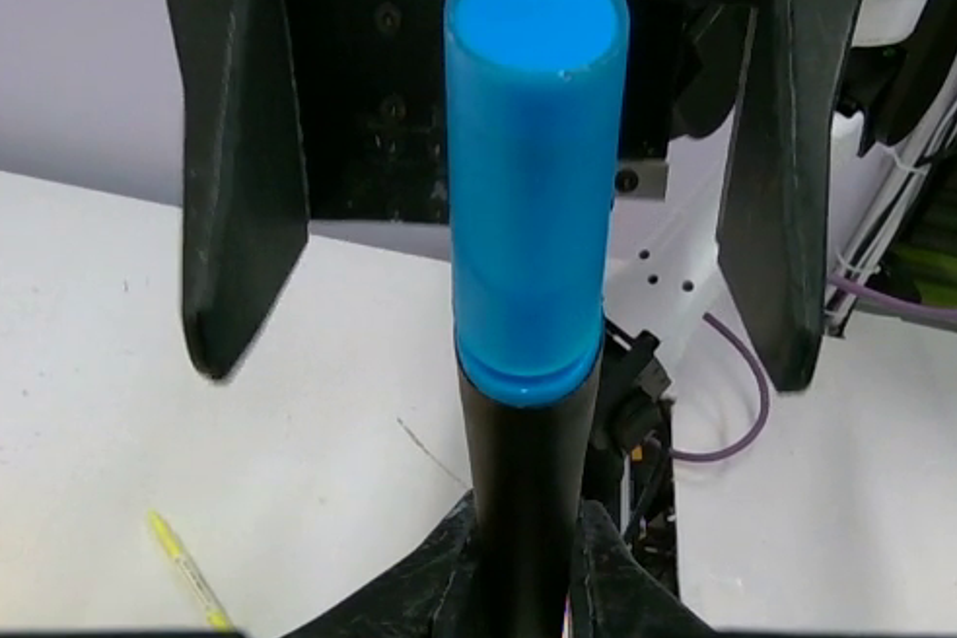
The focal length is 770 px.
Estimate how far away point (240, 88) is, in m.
0.121
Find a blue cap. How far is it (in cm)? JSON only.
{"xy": [535, 28], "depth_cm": 6.1}
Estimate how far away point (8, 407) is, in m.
0.527
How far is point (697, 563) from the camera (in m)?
0.563
